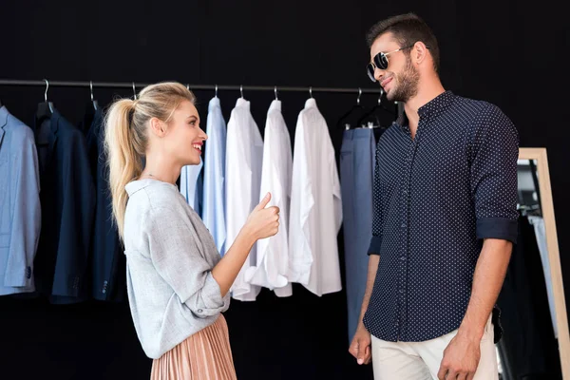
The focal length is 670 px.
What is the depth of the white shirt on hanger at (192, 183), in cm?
331.4
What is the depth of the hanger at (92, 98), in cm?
342.8
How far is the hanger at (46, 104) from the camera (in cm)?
339.3
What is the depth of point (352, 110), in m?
4.133
